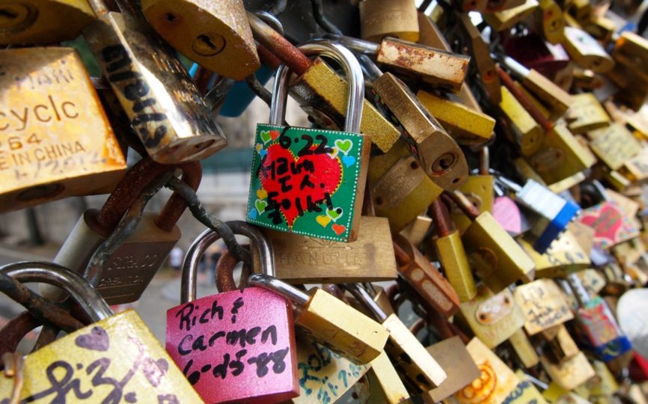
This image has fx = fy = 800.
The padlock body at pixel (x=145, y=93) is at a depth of 228 mm.
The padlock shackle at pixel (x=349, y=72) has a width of 34 mm.
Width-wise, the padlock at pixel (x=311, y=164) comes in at 40 mm.
